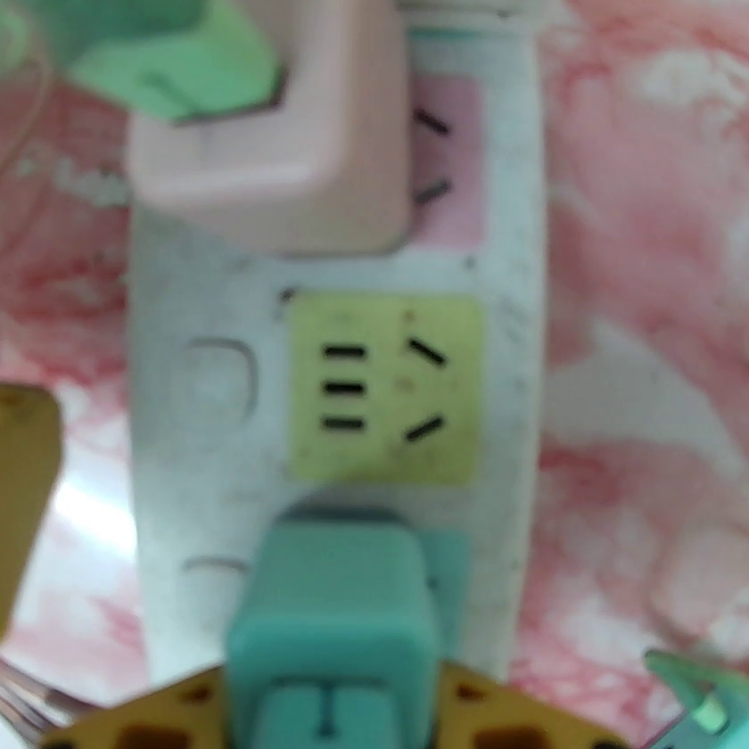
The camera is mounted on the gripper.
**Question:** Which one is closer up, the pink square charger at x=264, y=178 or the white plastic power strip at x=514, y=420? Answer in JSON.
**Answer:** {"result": "pink square charger"}

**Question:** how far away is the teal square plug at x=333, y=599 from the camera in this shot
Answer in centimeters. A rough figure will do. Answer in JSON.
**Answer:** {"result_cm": 7}

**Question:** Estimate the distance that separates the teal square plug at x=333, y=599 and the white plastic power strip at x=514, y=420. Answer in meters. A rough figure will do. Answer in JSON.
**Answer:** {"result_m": 0.05}

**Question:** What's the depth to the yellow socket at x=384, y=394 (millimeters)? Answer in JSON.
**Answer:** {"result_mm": 104}

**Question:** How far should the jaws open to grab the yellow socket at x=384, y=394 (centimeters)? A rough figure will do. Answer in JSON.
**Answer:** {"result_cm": 3}

